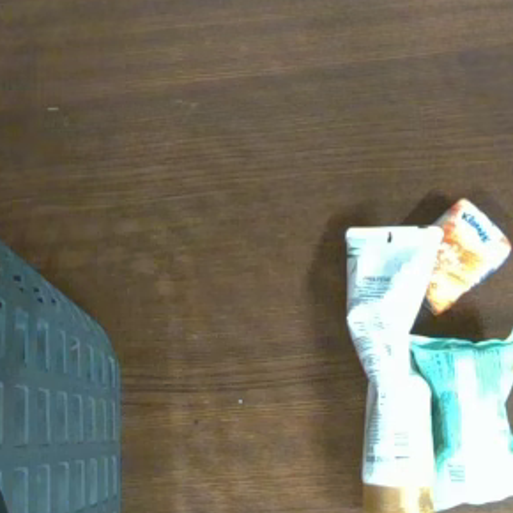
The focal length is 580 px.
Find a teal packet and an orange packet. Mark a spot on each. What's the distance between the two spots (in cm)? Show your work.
Teal packet: at (469, 370), depth ≈ 38.2 cm
Orange packet: at (474, 253), depth ≈ 41.8 cm
Gap in the image plane ≈ 8.3 cm
Depth gap = 41.8 - 38.2 = 3.6 cm
Straight-line distance = sqrt(gap in the image plane^2 + depth gap^2) = sqrt(8.3^2 + 3.6^2) = 9.0 cm
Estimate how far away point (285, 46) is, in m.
0.50
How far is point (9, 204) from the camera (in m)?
0.49
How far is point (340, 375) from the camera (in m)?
0.43
